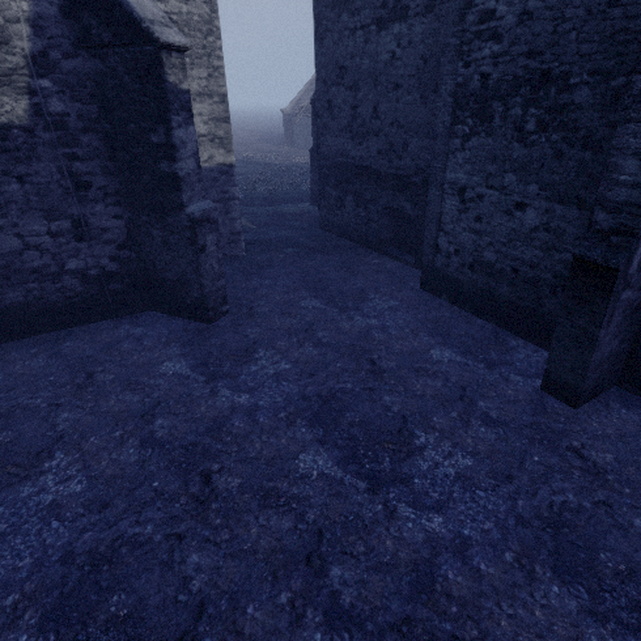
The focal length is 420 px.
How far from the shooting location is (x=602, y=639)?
340cm

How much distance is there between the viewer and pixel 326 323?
8.58 m

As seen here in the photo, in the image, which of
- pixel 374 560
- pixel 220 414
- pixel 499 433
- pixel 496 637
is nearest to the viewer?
pixel 496 637

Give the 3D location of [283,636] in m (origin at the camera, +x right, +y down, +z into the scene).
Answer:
(-0.31, 2.69, 3.58)

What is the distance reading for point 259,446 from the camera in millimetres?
5577

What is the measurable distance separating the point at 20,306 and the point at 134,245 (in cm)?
227

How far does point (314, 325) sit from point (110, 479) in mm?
4504

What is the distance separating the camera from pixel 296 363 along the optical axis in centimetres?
732

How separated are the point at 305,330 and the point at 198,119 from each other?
6.18 metres

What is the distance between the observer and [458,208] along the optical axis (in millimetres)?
8400

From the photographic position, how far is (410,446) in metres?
5.45

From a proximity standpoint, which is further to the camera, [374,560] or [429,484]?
[429,484]

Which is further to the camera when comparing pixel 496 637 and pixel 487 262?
pixel 487 262

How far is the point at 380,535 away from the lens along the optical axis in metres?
4.35

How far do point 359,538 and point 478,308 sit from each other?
5.75 m

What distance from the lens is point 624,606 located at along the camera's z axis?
3604 millimetres

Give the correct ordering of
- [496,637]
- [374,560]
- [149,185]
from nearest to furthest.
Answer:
[496,637]
[374,560]
[149,185]

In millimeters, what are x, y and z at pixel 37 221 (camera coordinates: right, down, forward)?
(-4966, -1744, 7743)

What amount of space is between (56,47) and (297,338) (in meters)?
6.09

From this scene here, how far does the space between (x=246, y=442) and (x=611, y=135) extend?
6.61 m

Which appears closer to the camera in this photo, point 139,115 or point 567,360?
point 567,360

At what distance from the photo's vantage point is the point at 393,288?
1010cm

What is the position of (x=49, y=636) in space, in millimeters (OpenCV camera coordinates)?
(-2294, 2688, 3705)
